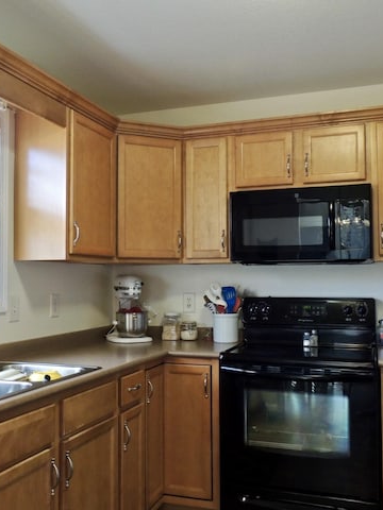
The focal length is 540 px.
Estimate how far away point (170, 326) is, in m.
3.332
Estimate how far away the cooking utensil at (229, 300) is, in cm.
318.6
